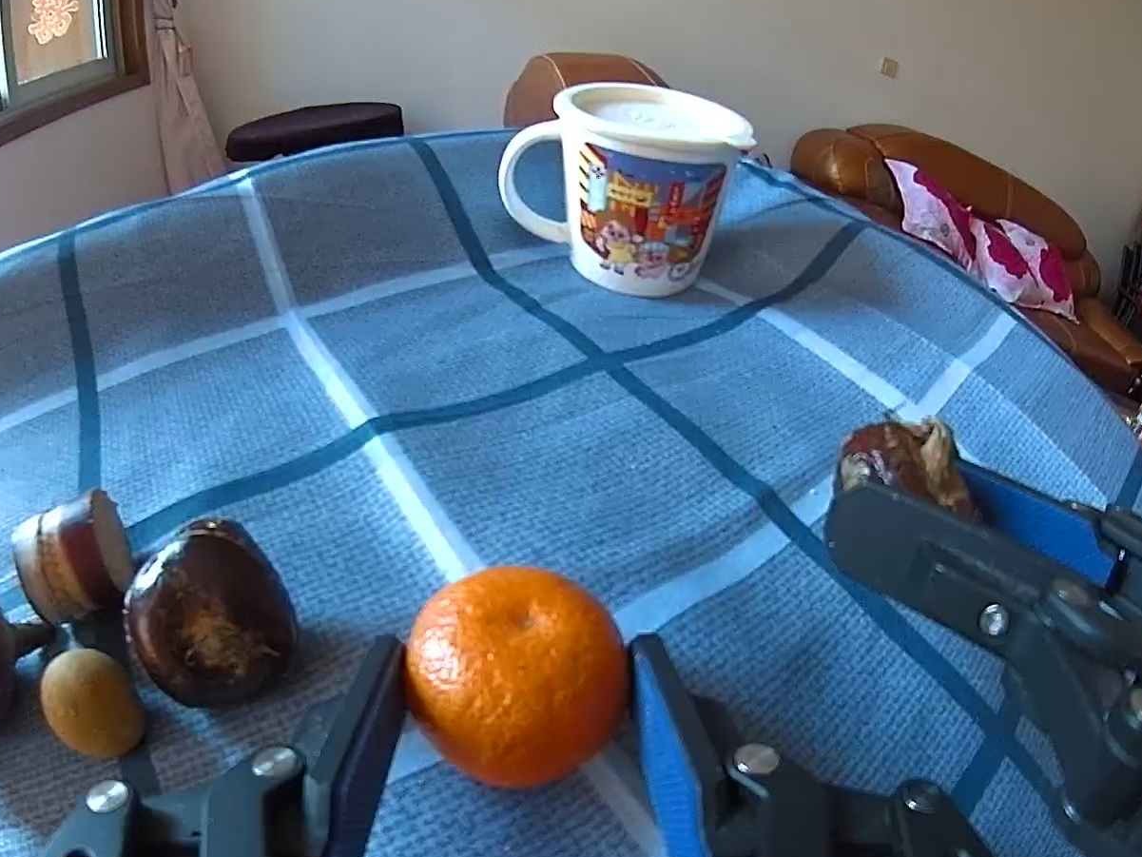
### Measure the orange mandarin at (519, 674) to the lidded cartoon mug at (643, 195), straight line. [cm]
22.4

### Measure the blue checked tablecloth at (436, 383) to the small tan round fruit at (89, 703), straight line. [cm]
16.3

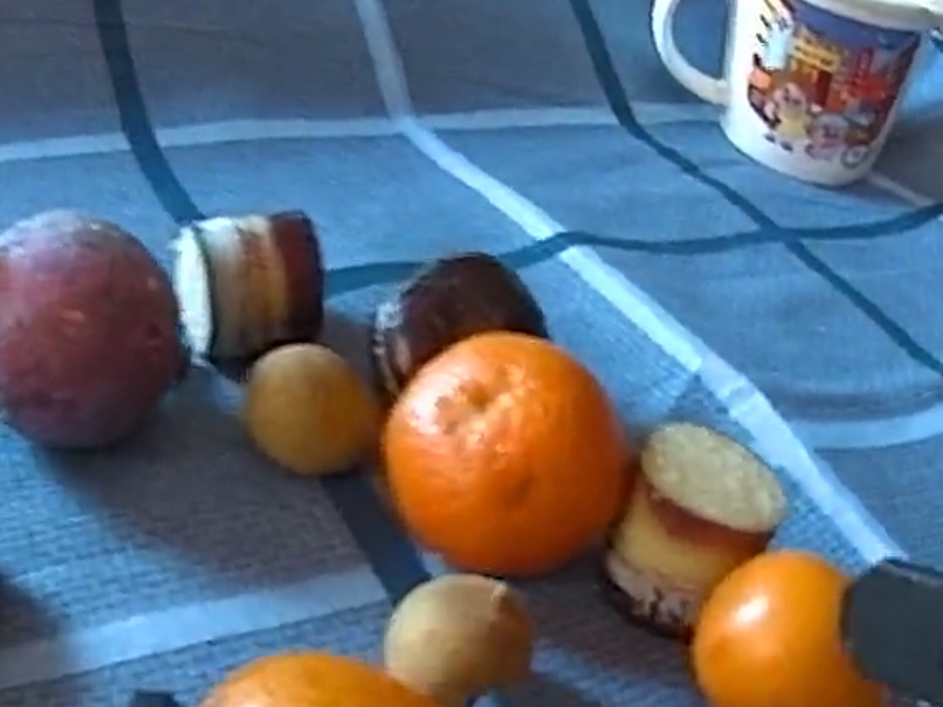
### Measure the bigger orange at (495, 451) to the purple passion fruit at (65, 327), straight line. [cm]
8.6

